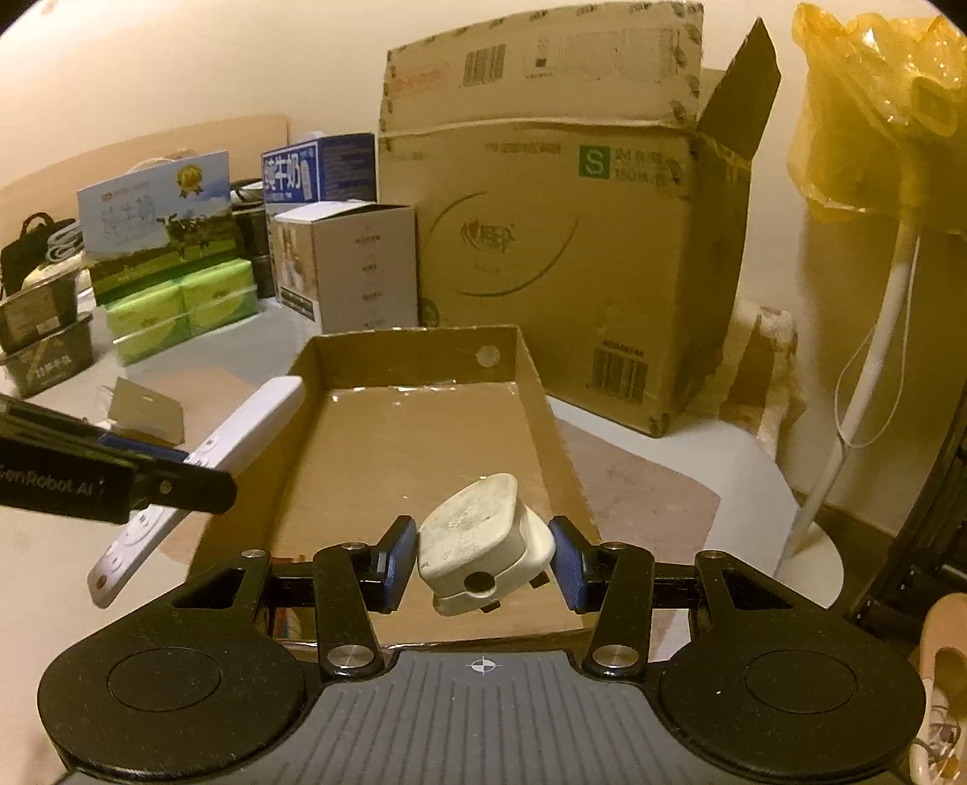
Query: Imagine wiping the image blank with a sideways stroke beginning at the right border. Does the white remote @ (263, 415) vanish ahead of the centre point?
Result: No.
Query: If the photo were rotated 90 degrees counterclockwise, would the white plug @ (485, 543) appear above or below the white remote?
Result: Above.
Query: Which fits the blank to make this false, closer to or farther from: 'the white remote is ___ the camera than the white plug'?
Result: Closer to.
